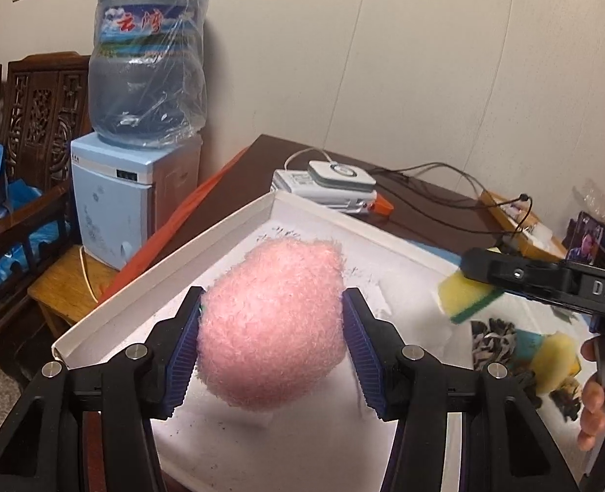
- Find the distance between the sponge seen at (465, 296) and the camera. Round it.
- Somewhere near 0.16 meters.
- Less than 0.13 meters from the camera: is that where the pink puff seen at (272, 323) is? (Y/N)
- Y
